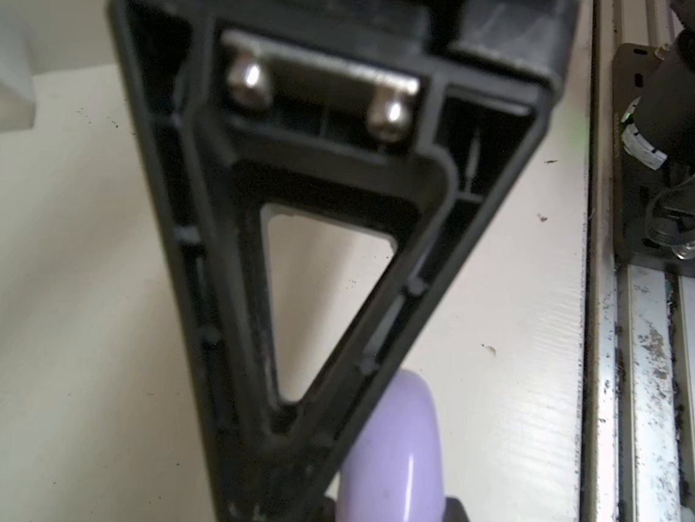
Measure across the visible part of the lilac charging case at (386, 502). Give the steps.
Actual size ≈ 2.0 cm
Edge pixels: (338, 499), (444, 507)
Size in the image = sqrt((444 - 338)^2 + (507 - 499)^2) = 106 px
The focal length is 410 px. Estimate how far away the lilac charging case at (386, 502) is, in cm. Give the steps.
Depth = focal length * actual size / size in the image = 410 * 2.0 / 106 = 7.7 cm
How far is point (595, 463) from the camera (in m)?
0.204
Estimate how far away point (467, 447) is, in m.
0.206
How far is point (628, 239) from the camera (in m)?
0.249
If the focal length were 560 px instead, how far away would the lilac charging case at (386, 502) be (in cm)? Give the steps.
Depth = focal length * actual size / size in the image = 560 * 2.0 / 106 = 10.6 cm
